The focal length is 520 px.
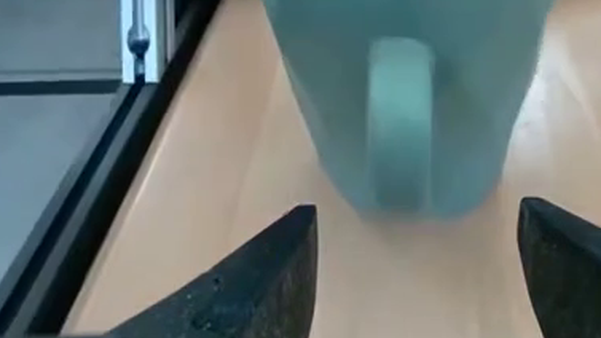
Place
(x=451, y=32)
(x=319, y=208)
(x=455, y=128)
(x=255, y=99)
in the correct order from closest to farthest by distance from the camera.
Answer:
(x=451, y=32) → (x=455, y=128) → (x=319, y=208) → (x=255, y=99)

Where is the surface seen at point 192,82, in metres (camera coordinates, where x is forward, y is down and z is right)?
(0.261, -0.043, -0.052)

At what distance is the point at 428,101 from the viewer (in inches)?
4.62

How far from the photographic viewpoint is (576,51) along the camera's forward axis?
229mm

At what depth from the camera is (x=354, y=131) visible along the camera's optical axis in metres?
0.151

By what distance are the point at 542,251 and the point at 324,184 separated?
0.117 metres

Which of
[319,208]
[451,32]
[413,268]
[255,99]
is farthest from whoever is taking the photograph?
[255,99]

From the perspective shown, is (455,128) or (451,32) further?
(455,128)

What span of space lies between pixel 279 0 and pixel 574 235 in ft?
0.285

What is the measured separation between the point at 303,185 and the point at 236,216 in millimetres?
27

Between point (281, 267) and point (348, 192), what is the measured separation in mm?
107

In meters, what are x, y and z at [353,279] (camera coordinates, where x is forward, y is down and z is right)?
(0.170, 0.036, 0.018)

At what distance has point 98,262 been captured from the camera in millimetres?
195

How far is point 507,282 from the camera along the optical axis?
0.519 feet

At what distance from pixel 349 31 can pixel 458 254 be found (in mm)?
87

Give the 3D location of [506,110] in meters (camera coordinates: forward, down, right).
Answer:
(0.147, -0.017, 0.061)

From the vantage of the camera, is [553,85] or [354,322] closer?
[354,322]

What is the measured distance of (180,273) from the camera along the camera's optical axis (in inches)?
7.26

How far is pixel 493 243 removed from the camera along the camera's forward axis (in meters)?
0.168

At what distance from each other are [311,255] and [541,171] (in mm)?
123

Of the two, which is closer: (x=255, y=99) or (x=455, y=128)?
(x=455, y=128)

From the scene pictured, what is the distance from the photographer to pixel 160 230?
0.654 ft

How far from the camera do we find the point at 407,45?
0.118m
